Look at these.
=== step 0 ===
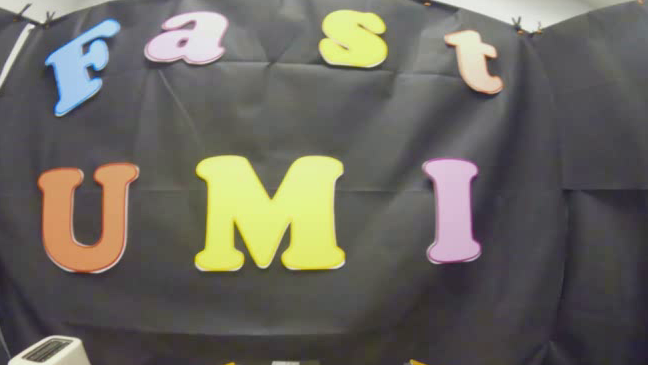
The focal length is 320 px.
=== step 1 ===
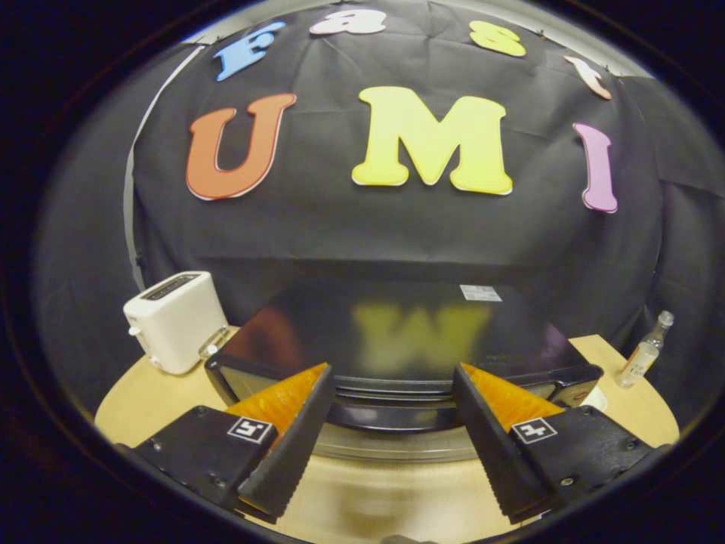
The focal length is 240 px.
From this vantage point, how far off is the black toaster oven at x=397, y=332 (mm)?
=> Approximately 215 mm.
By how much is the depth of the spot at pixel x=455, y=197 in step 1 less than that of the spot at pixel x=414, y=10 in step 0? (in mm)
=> 426 mm.
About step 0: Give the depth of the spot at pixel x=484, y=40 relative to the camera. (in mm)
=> Approximately 899 mm.
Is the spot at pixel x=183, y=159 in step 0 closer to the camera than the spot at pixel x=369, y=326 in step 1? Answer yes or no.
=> No.
